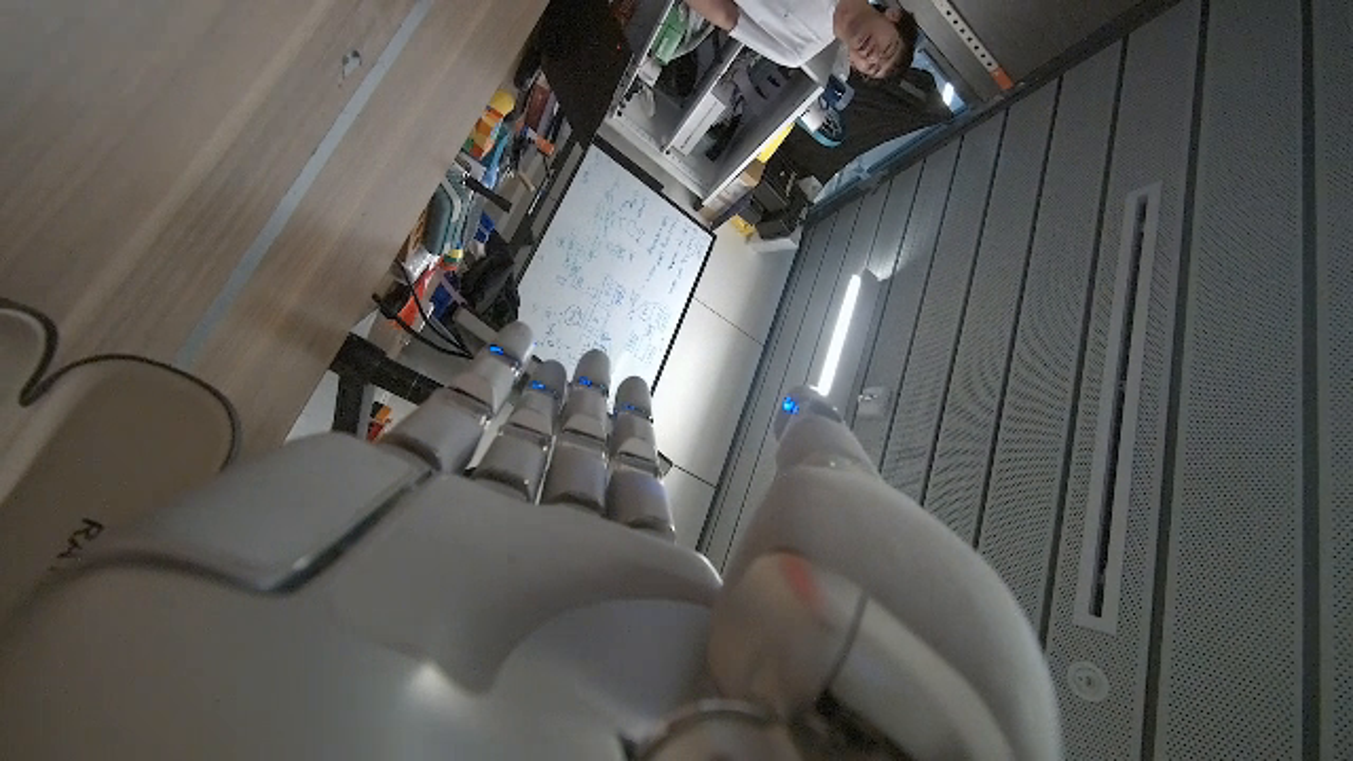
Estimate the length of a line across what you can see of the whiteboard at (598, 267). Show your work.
Real span: about 74.4 cm
Edges: (541, 239), (683, 310)
Apparent span = sqrt((683 - 541)^2 + (310 - 239)^2) = 159 px
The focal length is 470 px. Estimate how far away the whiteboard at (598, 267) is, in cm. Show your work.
Distance = focal length * real span / apparent span = 470 * 74.4 / 159 = 219.9 cm
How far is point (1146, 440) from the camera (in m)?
1.18
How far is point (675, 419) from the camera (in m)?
2.61
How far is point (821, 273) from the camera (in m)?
2.75
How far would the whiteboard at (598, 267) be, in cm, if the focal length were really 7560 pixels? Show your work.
Distance = focal length * real span / apparent span = 7560 * 74.4 / 159 = 3537.5 cm
